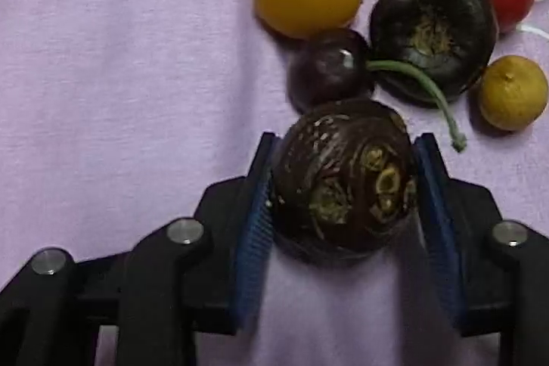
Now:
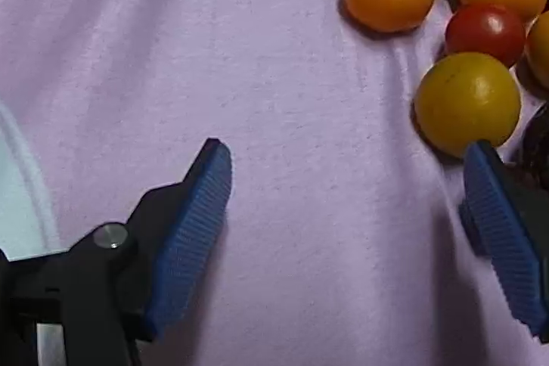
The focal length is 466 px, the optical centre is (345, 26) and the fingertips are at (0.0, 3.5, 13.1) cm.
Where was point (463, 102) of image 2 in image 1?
out of view
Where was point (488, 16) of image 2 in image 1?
out of view
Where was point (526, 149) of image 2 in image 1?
[371, 33]
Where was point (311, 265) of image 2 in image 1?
[150, 155]
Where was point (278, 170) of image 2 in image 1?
[127, 64]
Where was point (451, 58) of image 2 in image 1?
out of view
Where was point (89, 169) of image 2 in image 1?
out of view
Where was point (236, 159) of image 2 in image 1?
[92, 57]
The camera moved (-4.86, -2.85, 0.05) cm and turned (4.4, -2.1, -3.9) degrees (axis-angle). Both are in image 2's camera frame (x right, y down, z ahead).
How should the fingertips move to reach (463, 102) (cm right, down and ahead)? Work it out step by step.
Match in image 1: out of view, so can't triangulate
Depth by eye ≈ 14.4 cm
Right of the camera ≈ 3.8 cm
Down from the camera ≈ 2.4 cm
Offset = (right, down, depth) - fingertips = (3.8, 2.4, 14.4) - (0.0, 3.5, 13.1) = (3.8, -1.1, 1.3) cm
Would the fingertips close on that exact spot? no
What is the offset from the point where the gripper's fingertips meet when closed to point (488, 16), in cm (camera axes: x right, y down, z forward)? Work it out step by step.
Match in image 1: out of view, so can't triangulate
Depth by eye ≈ 17.3 cm
Right of the camera ≈ 5.5 cm
Down from the camera ≈ -0.4 cm
Offset = (right, down, depth) - fingertips = (5.5, -0.4, 17.3) - (0.0, 3.5, 13.1) = (5.5, -3.9, 4.2) cm
Would the fingertips close on that exact spot? no
